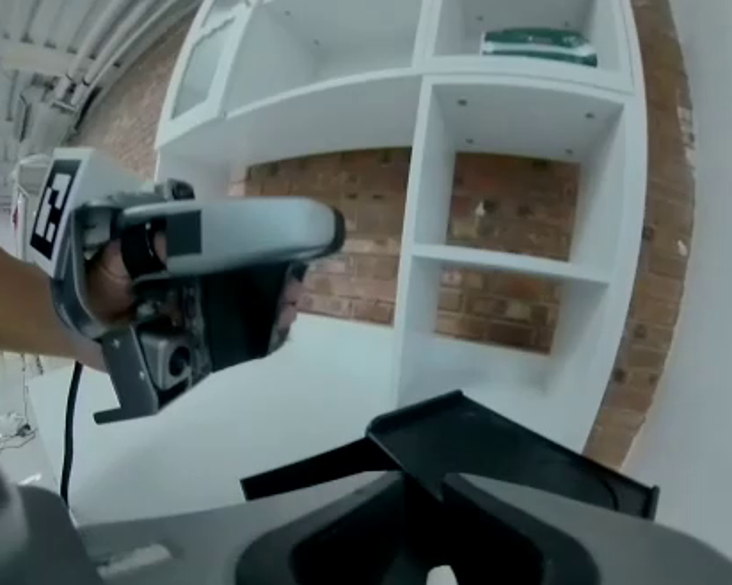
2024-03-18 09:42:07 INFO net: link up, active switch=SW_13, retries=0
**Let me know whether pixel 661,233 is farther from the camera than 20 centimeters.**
yes

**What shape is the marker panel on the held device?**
The marker panel is four-sided, roughly square.

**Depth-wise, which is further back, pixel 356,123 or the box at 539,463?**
pixel 356,123

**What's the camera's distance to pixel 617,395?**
approx. 46.7 centimeters

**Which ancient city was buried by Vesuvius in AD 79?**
Pompeii was buried by the eruption of Mount Vesuvius in AD 79.

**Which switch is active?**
The active switch is SW_13.

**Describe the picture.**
A hand holds a grey and black gripper device in front of a white shelving unit set against a brick wall.

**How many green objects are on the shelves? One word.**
One

